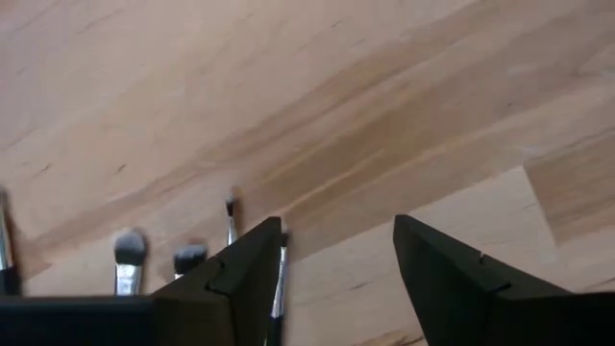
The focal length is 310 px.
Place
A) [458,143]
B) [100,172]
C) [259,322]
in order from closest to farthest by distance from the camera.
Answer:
[259,322]
[458,143]
[100,172]

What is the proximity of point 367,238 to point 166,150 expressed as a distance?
83mm

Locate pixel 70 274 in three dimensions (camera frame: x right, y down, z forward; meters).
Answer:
(-0.113, 0.047, 0.144)

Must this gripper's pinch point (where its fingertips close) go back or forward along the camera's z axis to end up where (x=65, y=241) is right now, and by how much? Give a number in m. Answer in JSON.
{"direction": "forward", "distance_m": 0.029}

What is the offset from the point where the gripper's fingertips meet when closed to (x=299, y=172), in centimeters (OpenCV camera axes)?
(-1.6, -1.9, 0.3)

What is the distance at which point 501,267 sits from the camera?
6.7 cm

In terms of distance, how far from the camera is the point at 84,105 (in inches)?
4.66

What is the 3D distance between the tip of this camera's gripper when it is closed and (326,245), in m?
0.014

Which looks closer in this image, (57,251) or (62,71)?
(62,71)

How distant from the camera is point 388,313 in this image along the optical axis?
0.402 ft

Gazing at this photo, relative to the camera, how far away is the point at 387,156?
0.346 ft

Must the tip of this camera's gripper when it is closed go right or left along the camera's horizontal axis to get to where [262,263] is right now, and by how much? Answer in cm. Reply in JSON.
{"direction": "left", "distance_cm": 2.3}

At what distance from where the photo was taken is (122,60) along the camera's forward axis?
11.1cm

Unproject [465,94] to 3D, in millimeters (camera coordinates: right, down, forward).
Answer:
(47, -24, 96)

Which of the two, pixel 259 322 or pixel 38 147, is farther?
pixel 38 147

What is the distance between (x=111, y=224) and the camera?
0.132 m

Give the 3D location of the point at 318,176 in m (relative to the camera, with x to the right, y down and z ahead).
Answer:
(0.002, 0.001, 0.111)

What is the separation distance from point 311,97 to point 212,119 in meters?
0.037

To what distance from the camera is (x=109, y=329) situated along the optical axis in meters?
0.035

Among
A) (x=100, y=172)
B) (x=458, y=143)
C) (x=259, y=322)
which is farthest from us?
(x=100, y=172)

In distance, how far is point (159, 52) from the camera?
0.355 feet

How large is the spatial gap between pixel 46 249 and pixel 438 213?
17.1 centimetres

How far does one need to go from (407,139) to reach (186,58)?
3.16 inches

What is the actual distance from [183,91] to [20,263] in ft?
0.402

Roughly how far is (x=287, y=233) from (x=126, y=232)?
71mm

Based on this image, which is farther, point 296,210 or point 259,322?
point 296,210

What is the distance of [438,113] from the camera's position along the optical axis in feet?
0.325
